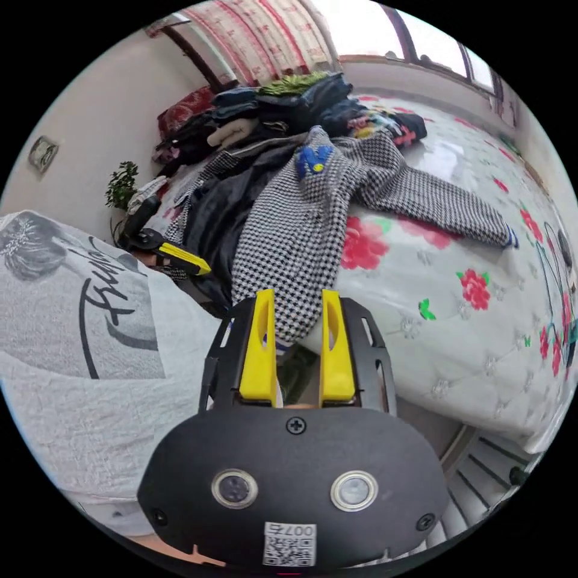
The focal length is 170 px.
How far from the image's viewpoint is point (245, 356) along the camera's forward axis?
0.075 meters

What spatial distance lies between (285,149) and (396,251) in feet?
1.685

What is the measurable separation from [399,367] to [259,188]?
583mm

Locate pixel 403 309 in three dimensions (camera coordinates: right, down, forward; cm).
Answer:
(21.4, 2.6, 27.0)

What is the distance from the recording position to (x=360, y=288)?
310 millimetres

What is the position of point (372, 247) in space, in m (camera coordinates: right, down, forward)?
(0.182, -0.104, 0.331)

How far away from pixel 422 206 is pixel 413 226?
0.216 feet

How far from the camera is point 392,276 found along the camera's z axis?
0.297 meters

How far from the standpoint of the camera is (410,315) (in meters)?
0.263

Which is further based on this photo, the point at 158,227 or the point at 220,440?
the point at 158,227

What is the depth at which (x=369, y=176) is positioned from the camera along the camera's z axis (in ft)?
1.044

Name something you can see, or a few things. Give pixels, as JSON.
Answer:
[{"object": "floral quilted mattress", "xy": [457, 301]}, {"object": "plant", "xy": [123, 183]}, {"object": "shirt", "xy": [289, 241]}]

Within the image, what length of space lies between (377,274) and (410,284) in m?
0.072

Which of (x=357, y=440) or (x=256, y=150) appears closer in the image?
(x=357, y=440)

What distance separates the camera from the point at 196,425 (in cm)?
4.2

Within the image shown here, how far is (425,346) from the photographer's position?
236mm

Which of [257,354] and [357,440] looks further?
[257,354]

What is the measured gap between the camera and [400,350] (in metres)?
0.249
